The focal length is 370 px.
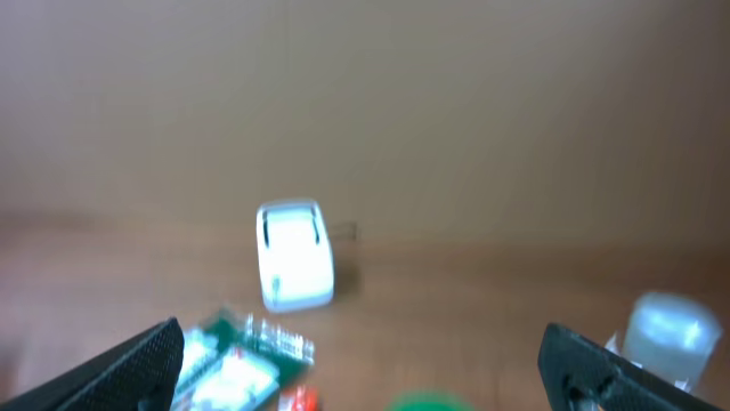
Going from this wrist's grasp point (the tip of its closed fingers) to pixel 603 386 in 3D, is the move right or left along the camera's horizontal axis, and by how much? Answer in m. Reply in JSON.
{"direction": "right", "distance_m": 0.047}

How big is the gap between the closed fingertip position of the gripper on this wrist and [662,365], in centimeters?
15.7

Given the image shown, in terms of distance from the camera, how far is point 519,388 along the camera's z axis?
1.086 ft

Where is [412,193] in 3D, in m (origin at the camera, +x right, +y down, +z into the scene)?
(0.085, -0.019, 0.621)

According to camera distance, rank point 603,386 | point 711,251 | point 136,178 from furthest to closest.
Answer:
point 136,178 > point 711,251 > point 603,386

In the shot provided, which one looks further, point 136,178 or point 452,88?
point 136,178

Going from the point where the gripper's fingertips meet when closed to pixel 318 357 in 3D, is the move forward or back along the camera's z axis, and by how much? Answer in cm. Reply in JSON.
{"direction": "forward", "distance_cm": 27.8}

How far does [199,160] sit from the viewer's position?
654mm

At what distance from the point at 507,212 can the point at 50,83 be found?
0.816 meters

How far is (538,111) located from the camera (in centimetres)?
54.7

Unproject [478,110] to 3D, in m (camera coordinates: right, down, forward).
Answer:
(0.177, -0.143, 0.558)

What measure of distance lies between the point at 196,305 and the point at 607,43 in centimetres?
64.4

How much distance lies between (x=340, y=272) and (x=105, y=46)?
534 mm

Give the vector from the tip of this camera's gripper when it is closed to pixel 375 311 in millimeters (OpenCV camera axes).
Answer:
(17, 92, 347)

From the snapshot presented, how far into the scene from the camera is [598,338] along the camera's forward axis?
0.389 metres

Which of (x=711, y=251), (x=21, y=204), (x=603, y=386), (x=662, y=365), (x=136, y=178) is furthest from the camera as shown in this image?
(x=21, y=204)

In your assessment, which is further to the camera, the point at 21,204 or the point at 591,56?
the point at 21,204

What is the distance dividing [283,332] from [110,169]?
1.702 ft

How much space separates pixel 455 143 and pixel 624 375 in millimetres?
539

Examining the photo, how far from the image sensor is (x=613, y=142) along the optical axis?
0.548 metres

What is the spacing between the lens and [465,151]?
0.583m

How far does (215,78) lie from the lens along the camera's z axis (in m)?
0.596

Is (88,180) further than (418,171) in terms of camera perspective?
Yes

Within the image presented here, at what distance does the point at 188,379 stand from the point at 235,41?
475 millimetres

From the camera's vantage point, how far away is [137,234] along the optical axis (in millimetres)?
656

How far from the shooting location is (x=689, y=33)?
48.4cm

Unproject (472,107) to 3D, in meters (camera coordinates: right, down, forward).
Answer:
(0.168, -0.146, 0.557)
